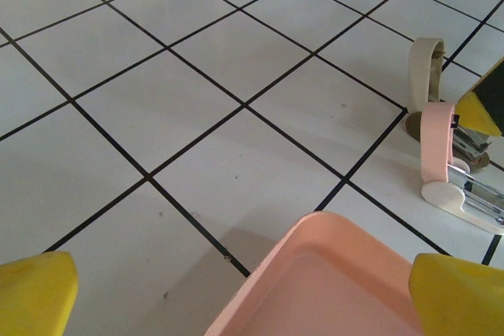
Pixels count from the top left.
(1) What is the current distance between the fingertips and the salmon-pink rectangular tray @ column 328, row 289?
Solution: 0.127 m
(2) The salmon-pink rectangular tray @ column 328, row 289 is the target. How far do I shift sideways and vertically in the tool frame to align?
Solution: 0.051 m right, 0.091 m down
